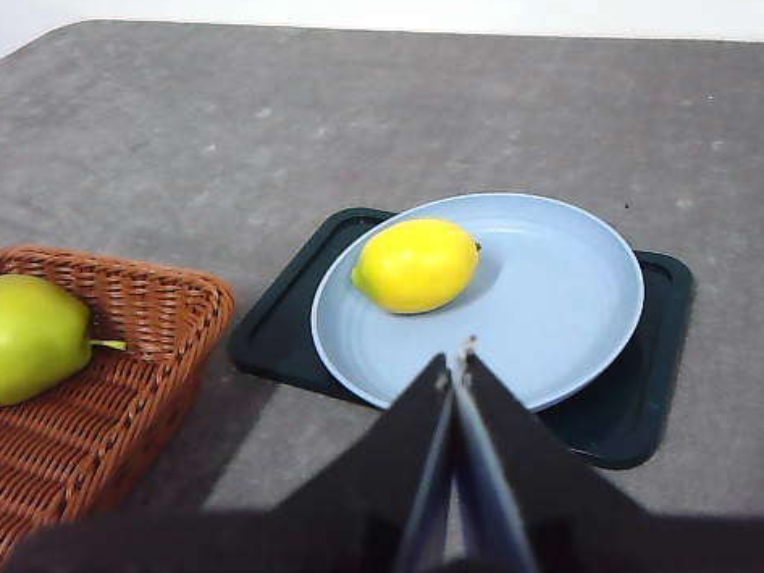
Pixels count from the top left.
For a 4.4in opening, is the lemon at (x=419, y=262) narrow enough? Yes
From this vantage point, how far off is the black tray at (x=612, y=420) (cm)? I'd say 39cm.
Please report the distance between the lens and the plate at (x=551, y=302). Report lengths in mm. The plate at (x=551, y=302) sits about 452mm away.
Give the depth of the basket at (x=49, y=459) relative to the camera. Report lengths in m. I'd say 0.40m.
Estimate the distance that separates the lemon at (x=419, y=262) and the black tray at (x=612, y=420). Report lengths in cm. About 14cm, straight-line.
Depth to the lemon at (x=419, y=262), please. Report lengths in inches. Estimated at 17in.
